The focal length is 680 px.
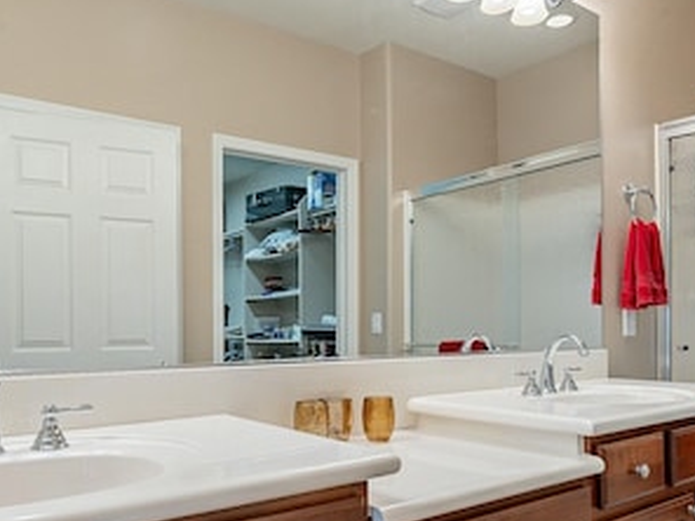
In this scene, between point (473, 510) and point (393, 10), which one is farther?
point (393, 10)

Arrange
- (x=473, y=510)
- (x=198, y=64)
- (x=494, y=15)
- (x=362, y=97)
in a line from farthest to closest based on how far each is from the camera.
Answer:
(x=494, y=15) > (x=362, y=97) > (x=198, y=64) > (x=473, y=510)

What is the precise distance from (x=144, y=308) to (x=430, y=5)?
46.0 inches

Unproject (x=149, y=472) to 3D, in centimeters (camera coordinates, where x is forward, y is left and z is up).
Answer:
(97, 29, -31)

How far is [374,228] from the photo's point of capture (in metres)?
1.76

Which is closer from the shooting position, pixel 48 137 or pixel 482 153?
pixel 48 137

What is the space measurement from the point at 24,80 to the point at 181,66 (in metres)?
0.32

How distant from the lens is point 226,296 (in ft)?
4.80

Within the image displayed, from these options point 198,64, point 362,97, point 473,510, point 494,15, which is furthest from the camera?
point 494,15

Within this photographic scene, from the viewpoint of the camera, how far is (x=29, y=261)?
1.24 metres

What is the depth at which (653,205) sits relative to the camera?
8.38 feet

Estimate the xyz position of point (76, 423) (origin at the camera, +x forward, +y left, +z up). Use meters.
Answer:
(1.23, 0.49, -0.30)

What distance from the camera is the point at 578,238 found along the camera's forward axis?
2297 millimetres

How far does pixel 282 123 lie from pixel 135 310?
56 cm

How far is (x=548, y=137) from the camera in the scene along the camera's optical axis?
224cm

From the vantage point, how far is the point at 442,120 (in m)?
1.96

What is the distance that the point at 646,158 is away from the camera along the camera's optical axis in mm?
2565

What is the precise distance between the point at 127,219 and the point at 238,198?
0.25 metres

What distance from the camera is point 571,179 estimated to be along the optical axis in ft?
7.56

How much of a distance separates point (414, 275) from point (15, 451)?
1096 millimetres

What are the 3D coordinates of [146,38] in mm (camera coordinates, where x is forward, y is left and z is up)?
(1420, 402, 440)

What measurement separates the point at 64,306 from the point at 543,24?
1703mm

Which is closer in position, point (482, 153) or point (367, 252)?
point (367, 252)
